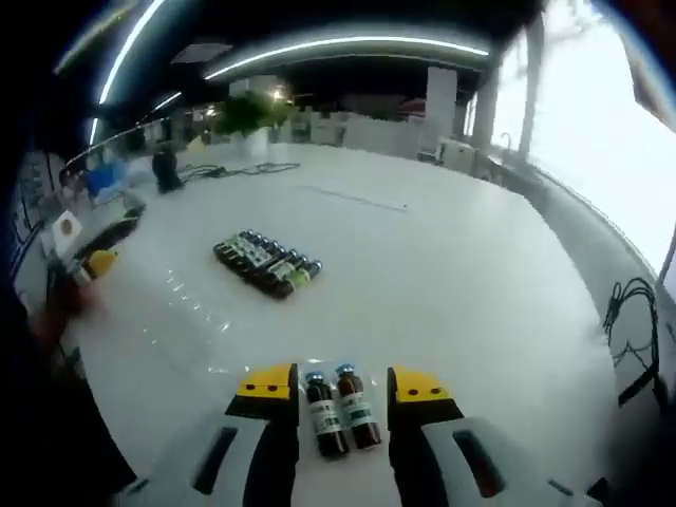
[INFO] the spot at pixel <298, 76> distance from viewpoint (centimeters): 357
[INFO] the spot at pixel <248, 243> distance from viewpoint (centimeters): 29
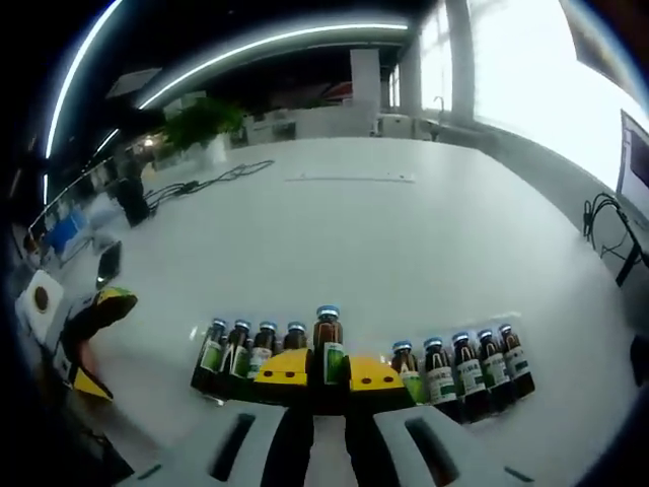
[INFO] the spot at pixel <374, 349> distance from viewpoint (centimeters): 16
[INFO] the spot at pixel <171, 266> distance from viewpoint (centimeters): 26
